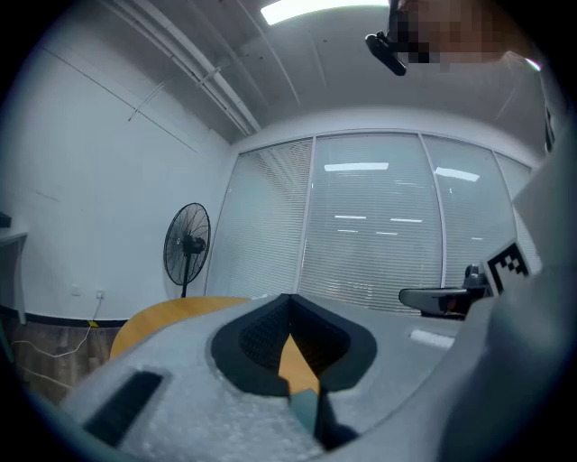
1. Determine whether pixel (181, 134) is positioned at a distance of less than 100 inches from the camera.
A) Yes B) No
A)
2. Determine whether pixel (244, 114) is positioned at a distance of less than 30 inches from the camera.
A) No B) Yes
A)
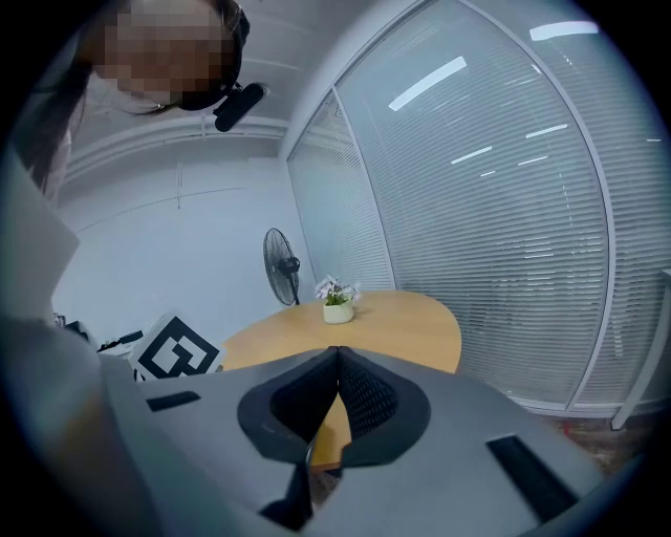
3. Determine whether pixel (256, 334) is positioned at a distance of less than 40 inches from the camera.
A) Yes B) No
A)
4. Determine whether pixel (386, 347) is positioned at a distance of less than 10 inches from the camera.
A) No B) Yes
A)
